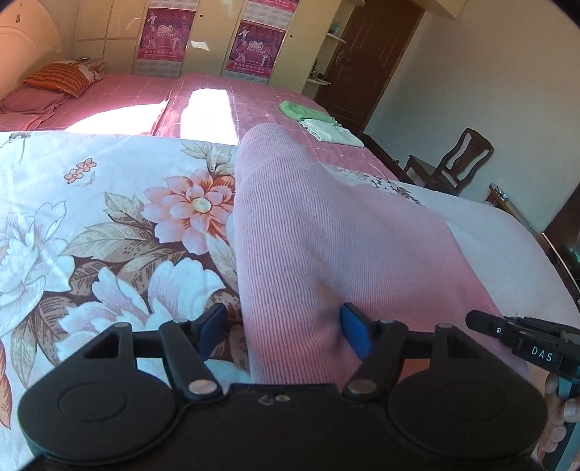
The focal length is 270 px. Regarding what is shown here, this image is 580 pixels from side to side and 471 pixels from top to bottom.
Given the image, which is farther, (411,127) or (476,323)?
(411,127)

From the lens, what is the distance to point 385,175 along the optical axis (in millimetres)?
1036

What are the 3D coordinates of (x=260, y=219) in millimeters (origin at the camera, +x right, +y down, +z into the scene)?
(-15, -17, 162)

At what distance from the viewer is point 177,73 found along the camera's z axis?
5.568 feet

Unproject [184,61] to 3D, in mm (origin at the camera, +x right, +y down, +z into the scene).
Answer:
(-778, -1451, 1640)

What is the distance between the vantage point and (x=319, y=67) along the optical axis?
2.298 meters

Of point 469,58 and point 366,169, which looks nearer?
point 366,169

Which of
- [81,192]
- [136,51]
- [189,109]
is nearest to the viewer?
[81,192]

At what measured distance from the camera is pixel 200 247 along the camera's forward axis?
179mm

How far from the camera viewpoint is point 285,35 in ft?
5.503

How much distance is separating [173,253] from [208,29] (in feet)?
7.146

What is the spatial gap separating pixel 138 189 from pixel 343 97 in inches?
119.65

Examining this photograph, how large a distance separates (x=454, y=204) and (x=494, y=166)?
77.08 inches

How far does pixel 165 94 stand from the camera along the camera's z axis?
1.102 meters

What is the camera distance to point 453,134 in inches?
78.90

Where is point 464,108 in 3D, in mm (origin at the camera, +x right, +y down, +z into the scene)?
(1660, -1273, 1825)

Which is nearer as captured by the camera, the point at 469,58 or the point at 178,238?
the point at 178,238

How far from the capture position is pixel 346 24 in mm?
1962

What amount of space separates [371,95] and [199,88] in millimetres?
2337

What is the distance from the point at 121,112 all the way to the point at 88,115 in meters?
0.161

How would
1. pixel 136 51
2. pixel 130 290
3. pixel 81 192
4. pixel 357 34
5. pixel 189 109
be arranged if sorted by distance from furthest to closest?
1. pixel 357 34
2. pixel 136 51
3. pixel 189 109
4. pixel 81 192
5. pixel 130 290

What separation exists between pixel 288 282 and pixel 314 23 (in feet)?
7.824

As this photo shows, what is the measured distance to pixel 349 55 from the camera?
2.262 metres
